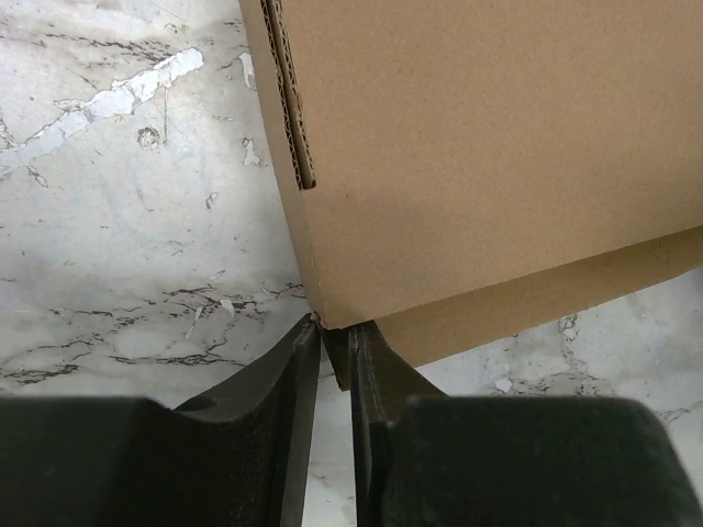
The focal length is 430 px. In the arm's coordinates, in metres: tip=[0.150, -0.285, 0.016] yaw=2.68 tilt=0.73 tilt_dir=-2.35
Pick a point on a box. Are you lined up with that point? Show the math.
Box: pixel (489, 161)
Where the gripper would land if lowered vertically: (334, 322)
Gap right in the picture ≈ 0.043 m
Gap up in the picture ≈ 0.054 m
Picture right, in the arm's axes = (cos(yaw), sin(yaw)) = (cos(2.68), sin(2.68)) = (-0.895, 0.445)
Picture up, in the arm's axes = (-sin(yaw), cos(yaw)) = (-0.445, -0.895)
Move = gap right × picture right + gap up × picture up = 0.043 × (-0.895, 0.445) + 0.054 × (-0.445, -0.895) = (-0.063, -0.029) m
Goal = tip + move = (0.150, -0.285) + (-0.063, -0.029) = (0.087, -0.314) m
Distance to move = √((-0.063)² + (-0.029)²) = 0.069 m
Lined up (within 0.02 m)? 0.069 ≥ 0.02, so no
